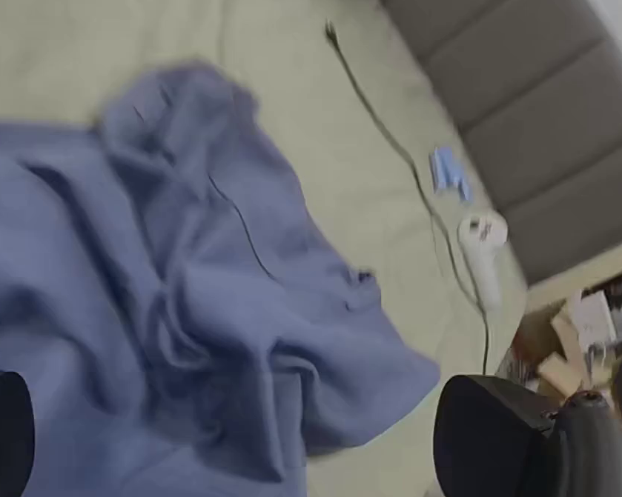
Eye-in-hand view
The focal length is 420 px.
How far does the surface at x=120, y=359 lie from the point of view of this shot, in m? 0.164 meters
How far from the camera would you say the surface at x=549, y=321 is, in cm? 186.2 centimeters
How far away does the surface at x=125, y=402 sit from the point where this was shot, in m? 0.161 meters
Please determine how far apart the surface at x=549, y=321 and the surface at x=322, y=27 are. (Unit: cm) 190.1 centimeters
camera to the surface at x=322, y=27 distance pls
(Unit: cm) 49.5 centimeters
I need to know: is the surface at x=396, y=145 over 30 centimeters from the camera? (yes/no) yes
